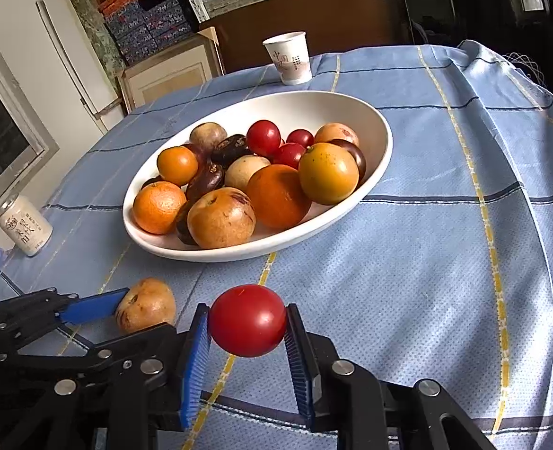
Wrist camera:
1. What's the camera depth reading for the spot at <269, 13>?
40.6 inches
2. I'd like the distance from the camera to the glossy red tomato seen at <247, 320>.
4.0 inches
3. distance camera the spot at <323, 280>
7.2 inches
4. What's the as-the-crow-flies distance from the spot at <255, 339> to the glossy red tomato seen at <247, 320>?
0.3 inches
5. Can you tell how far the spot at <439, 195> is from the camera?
8.0 inches
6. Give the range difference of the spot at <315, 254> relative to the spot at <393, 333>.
2.1 inches
